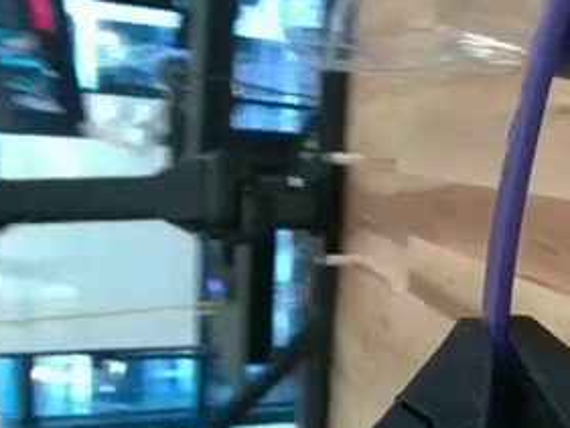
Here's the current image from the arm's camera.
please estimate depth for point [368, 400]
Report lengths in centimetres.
59.6
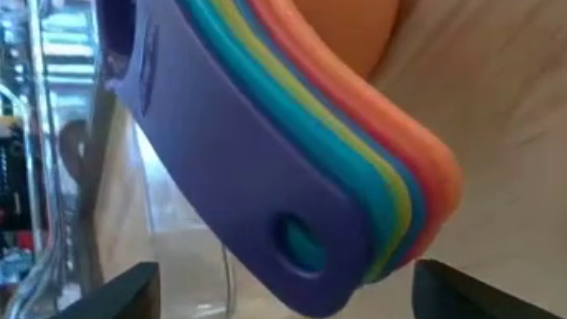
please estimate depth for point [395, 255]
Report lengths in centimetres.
8.8
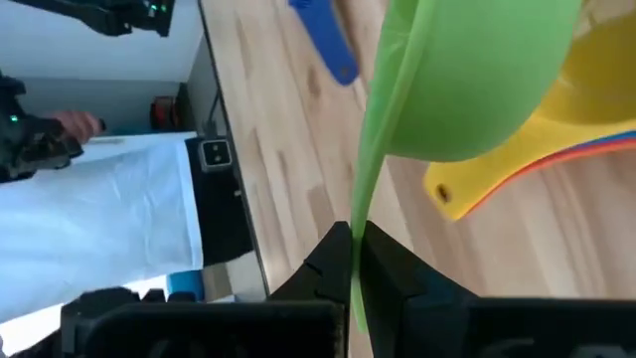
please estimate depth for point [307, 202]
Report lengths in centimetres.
37.3
